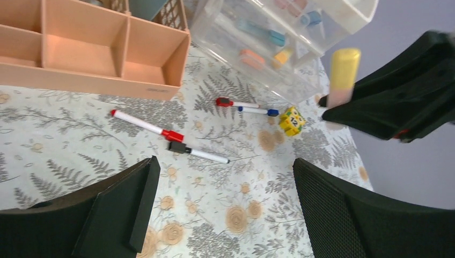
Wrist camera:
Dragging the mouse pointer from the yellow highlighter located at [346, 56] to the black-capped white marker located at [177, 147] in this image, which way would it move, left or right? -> Left
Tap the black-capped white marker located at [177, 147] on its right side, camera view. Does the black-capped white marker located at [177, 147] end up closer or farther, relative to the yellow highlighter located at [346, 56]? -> Farther
